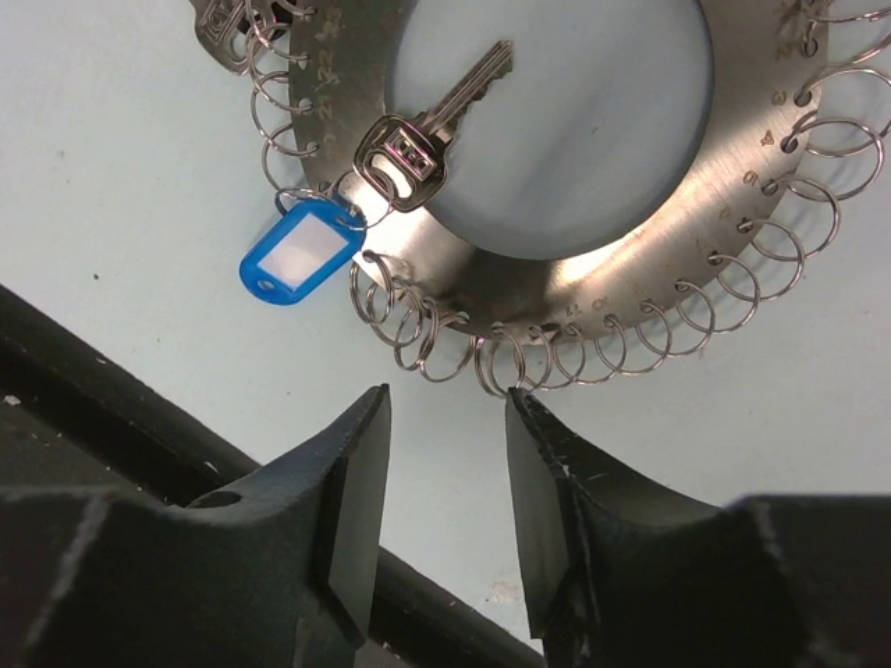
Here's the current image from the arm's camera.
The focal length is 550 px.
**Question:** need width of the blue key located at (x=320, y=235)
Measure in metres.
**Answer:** 0.022

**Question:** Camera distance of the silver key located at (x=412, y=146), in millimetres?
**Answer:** 153

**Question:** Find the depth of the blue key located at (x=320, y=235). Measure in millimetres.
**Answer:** 165

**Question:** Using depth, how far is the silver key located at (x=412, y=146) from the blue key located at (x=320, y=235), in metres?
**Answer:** 0.039

